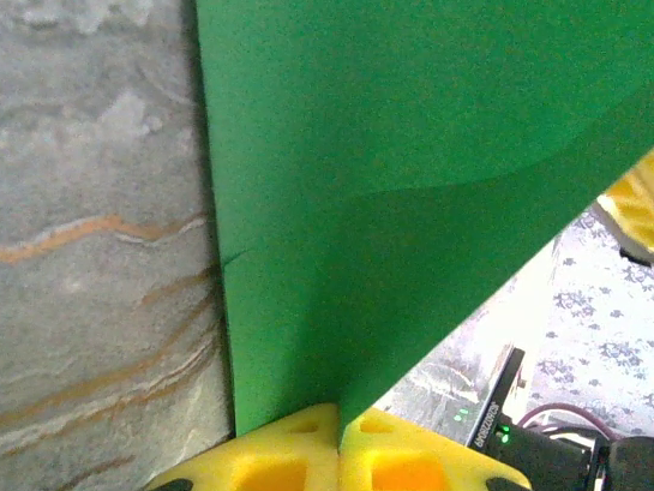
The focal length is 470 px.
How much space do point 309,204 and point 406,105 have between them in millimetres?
20

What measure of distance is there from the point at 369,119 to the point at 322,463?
49 millimetres

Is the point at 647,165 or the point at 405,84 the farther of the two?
the point at 647,165

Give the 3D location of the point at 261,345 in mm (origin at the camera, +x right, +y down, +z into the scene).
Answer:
(-10, 16, 74)

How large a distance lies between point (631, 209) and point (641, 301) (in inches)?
20.76

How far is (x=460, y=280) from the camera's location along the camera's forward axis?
0.234ft

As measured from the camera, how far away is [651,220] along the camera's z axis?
0.399 feet

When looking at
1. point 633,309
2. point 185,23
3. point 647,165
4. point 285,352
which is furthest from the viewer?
point 633,309

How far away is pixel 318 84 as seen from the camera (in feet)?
0.206

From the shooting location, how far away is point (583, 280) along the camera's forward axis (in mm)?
580

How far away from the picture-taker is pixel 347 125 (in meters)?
0.067

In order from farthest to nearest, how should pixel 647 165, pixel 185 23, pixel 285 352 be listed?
1. pixel 647 165
2. pixel 285 352
3. pixel 185 23

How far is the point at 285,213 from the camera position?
0.068 metres

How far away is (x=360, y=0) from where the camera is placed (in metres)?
0.060

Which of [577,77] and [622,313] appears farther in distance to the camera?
[622,313]

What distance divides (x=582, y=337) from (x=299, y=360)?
641 mm

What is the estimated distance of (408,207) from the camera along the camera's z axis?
0.072 meters

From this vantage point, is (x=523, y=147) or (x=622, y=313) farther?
(x=622, y=313)

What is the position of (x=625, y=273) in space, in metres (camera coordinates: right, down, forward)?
(0.352, 0.032, 0.549)

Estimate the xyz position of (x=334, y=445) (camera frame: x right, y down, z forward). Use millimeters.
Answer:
(1, 31, 71)

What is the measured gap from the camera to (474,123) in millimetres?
66

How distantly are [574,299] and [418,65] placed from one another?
2.036 ft
